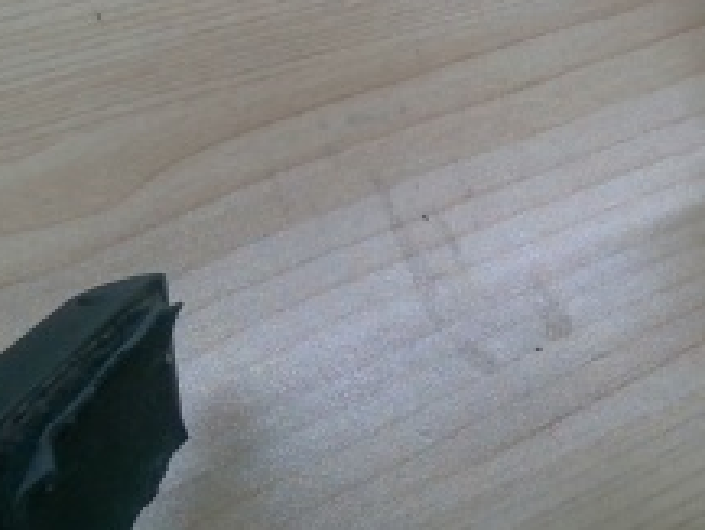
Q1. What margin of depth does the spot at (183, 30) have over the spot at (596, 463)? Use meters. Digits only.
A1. 0.032

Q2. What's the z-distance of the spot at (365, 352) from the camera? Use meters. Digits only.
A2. 0.128

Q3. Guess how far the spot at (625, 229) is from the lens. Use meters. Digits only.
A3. 0.138

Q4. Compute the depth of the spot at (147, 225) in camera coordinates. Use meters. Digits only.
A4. 0.137

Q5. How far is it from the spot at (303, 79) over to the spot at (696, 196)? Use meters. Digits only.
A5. 0.085

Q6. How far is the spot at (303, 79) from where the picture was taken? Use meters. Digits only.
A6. 0.149

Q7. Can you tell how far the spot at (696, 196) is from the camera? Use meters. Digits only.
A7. 0.141

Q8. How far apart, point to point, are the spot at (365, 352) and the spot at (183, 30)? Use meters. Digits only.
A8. 0.080

